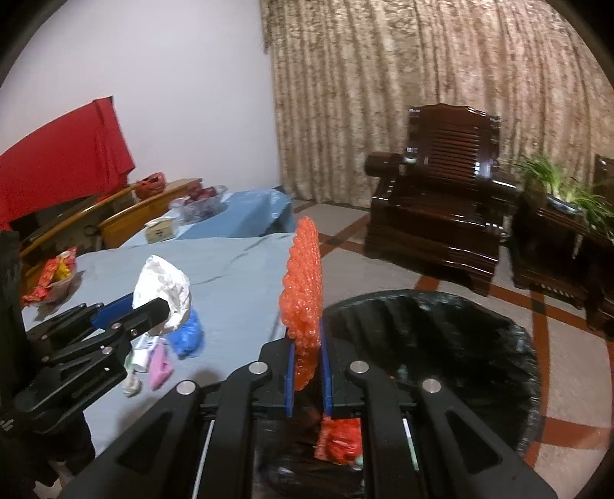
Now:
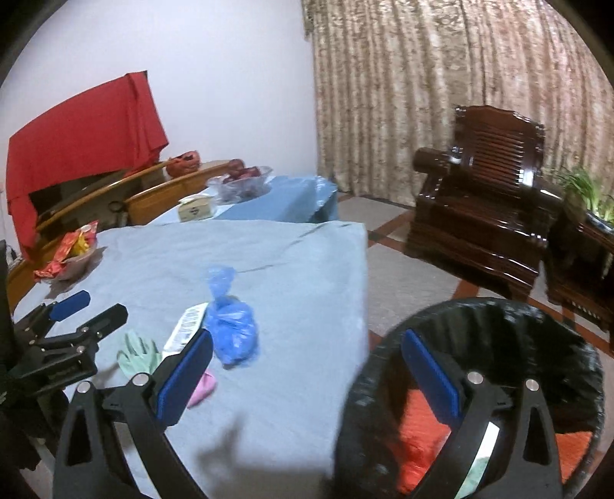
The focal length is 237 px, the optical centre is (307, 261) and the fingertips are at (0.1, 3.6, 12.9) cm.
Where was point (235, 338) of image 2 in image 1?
[183, 334]
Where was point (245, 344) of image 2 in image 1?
[191, 338]
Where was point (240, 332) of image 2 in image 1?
[188, 330]
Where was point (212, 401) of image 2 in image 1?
[170, 383]
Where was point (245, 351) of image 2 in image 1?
[192, 344]
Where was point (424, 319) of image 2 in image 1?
[333, 313]
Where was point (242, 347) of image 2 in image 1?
[189, 341]
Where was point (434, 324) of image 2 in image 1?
[344, 317]
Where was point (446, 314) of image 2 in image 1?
[354, 307]
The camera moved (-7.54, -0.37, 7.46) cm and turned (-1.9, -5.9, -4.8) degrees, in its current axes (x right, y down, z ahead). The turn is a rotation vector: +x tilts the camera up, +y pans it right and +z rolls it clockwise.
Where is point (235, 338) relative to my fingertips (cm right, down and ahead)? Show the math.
Same point in image 1: (183, 334)
Lens distortion: too large to triangulate
Depth by eye ≈ 24.9 cm
Right of the camera ≈ -8.1 cm
Down from the camera ≈ 8.7 cm
From the fingertips = (right, down, depth) - fingertips = (-8.1, 8.7, 24.9) - (0.1, 3.6, 12.9) = (-8.2, 5.1, 12.0) cm
Is that point where the fingertips would close? no
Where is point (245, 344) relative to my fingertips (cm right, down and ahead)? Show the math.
Same point in image 1: (191, 338)
Lens distortion: too large to triangulate
Depth by eye ≈ 25.3 cm
Right of the camera ≈ -7.1 cm
Down from the camera ≈ 9.4 cm
From the fingertips = (right, down, depth) - fingertips = (-7.1, 9.4, 25.3) - (0.1, 3.6, 12.9) = (-7.2, 5.8, 12.4) cm
Is that point where the fingertips would close? no
